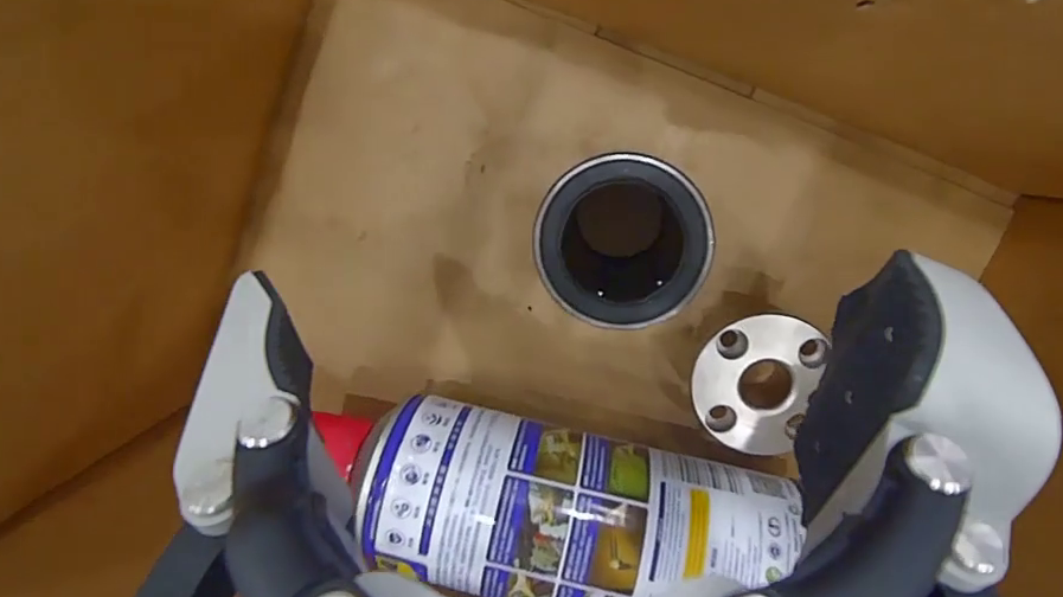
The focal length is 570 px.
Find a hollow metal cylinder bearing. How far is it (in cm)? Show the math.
Pixel: (756, 374)
Edge pixels: (726, 444), (781, 314)
Span in the image = sqrt((781 - 726)**2 + (444 - 314)**2) = 141 px
Real span ~ 5.4 cm
Distance = focal length * real span / span in the image = 570 * 5.4 / 141 = 21.8 cm
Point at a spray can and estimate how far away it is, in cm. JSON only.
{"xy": [476, 501], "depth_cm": 18.8}
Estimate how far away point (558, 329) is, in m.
0.24
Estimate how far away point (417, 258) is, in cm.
24.0
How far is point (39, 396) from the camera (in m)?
0.17
